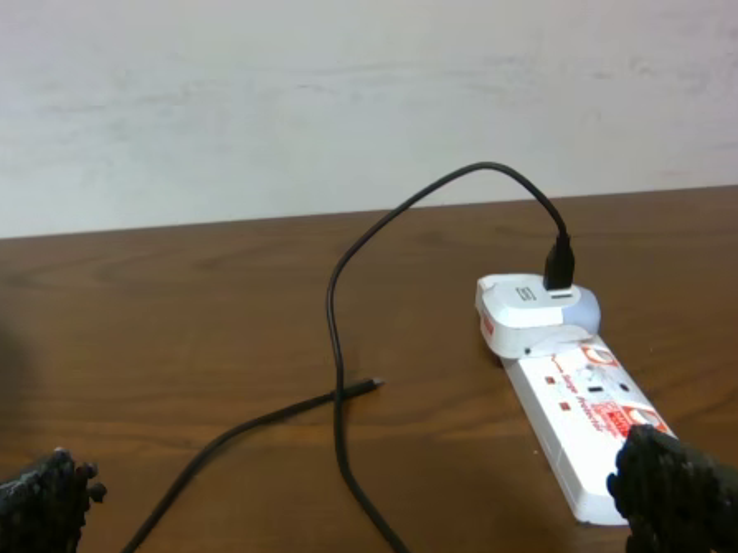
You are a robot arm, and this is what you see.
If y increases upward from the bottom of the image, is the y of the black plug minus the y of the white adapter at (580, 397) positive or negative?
positive
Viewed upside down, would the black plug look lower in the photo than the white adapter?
yes
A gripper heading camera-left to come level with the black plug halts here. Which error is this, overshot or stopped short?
overshot
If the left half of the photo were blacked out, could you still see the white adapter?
yes
